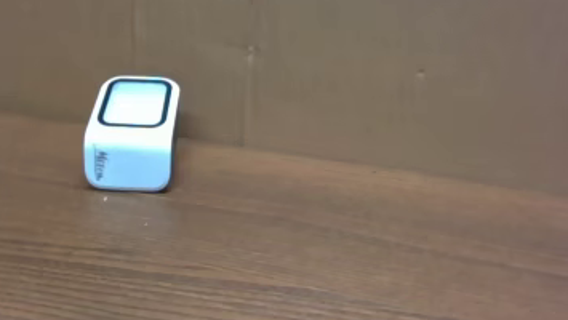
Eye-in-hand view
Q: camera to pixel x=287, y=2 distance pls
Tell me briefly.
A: Roughly 22.8in.
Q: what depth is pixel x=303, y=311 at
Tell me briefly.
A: Maybe 15.3in.
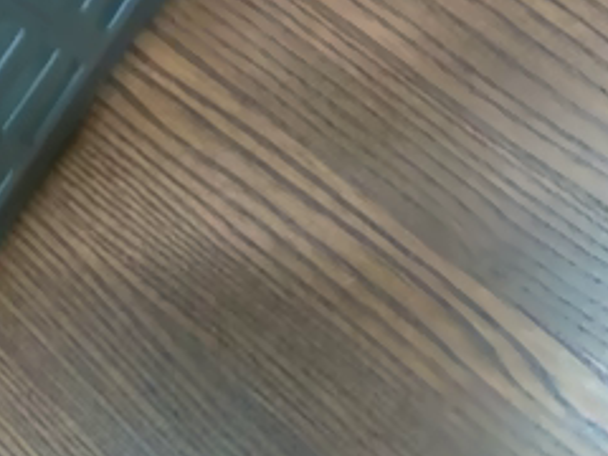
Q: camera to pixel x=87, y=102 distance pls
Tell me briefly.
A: Roughly 9.8in.
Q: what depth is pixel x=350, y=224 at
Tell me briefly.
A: Maybe 10.2in.
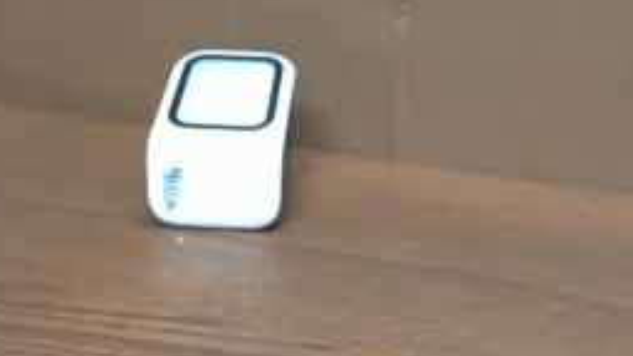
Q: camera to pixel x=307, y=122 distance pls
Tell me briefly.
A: Roughly 26.5in.
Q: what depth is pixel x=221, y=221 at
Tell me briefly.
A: Maybe 21.2in.
